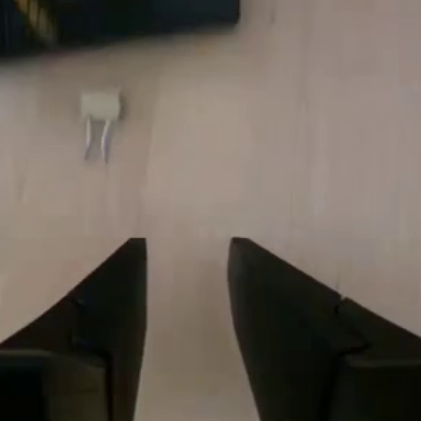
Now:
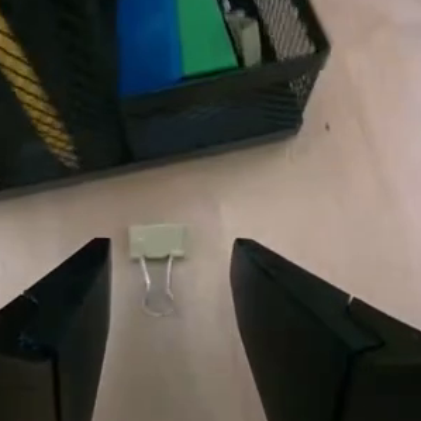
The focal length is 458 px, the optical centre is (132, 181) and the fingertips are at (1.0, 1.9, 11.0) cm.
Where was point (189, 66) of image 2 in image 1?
out of view
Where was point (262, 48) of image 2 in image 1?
out of view
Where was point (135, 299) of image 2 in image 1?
[80, 152]
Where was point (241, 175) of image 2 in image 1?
[184, 57]
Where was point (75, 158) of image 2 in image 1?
[50, 37]
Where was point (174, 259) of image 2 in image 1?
[111, 121]
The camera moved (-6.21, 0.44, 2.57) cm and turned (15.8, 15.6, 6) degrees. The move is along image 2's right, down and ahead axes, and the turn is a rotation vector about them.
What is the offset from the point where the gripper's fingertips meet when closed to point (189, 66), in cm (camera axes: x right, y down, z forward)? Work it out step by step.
In image 1: out of view, so can't triangulate
Depth ≈ 14.5 cm
Right of the camera = (x - centre x) · depth / focal length = (189 - 132) · 14.5 / 458 = 1.8 cm
Down from the camera = (y - centre y) · depth / focal length = (66 - 181) · 14.5 / 458 = -3.6 cm
From the fingertips = (right, down, depth) - fingertips = (1.8, -3.6, 14.5) - (1.0, 1.9, 11.0) = (0.8, -5.5, 3.5) cm
Between the fingers? no
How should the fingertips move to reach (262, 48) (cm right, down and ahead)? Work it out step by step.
In image 1: out of view, so can't triangulate
Depth ≈ 14.8 cm
Right of the camera = (x - centre x) · depth / focal length = (262 - 132) · 14.8 / 458 = 4.2 cm
Down from the camera = (y - centre y) · depth / focal length = (48 - 181) · 14.8 / 458 = -4.3 cm
From the fingertips = (right, down, depth) - fingertips = (4.2, -4.3, 14.8) - (1.0, 1.9, 11.0) = (3.2, -6.2, 3.8) cm
Between the fingers? no
